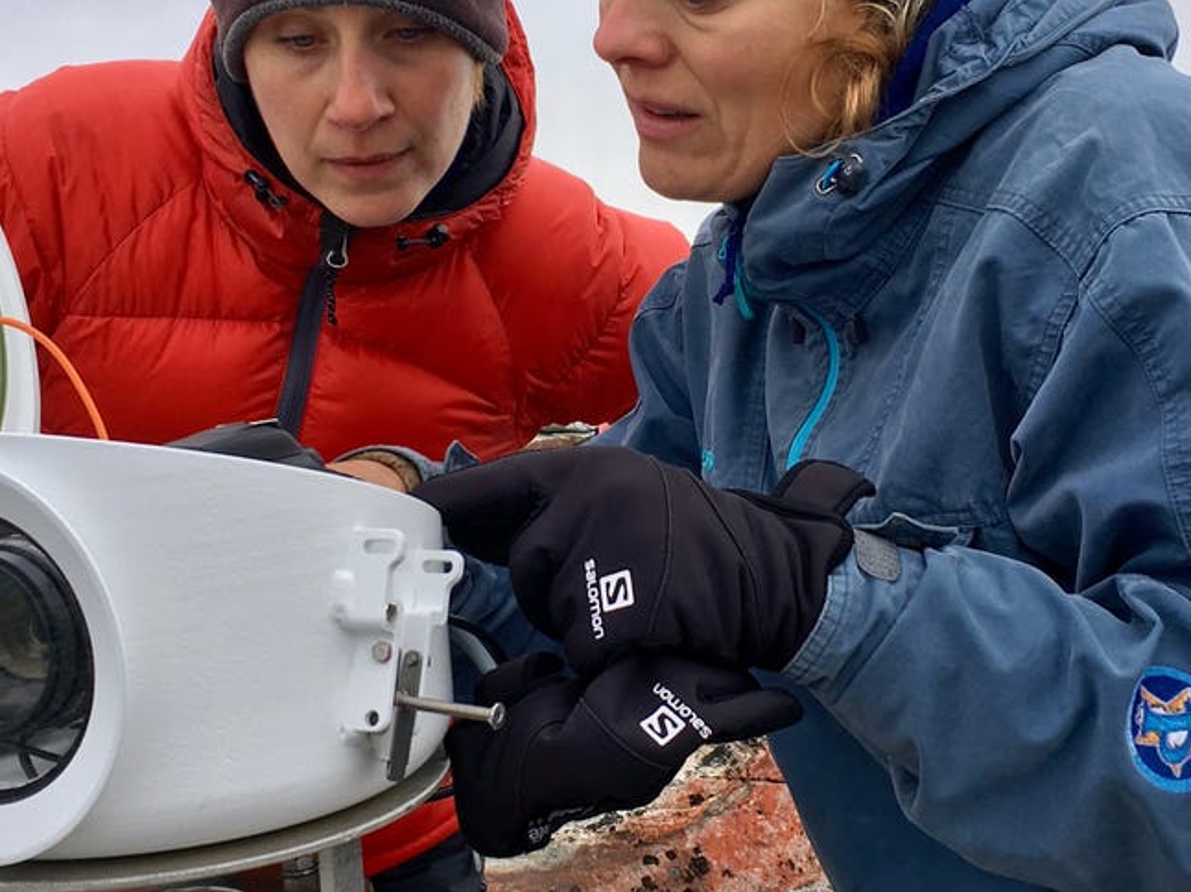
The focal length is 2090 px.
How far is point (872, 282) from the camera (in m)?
1.045
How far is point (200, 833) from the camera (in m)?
0.850
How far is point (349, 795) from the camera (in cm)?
88.8
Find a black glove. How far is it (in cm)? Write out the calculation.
Location: (653, 550)
Edge pixels: (417, 492), (826, 570)
Size in the image = sqrt((826 - 417)^2 + (570 - 492)^2) = 416 px
True size: about 18.1 cm
Distance = focal length * true size / size in the image = 2090 * 18.1 / 416 = 90.9 cm
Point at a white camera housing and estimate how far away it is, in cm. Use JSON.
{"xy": [168, 631], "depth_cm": 82.1}
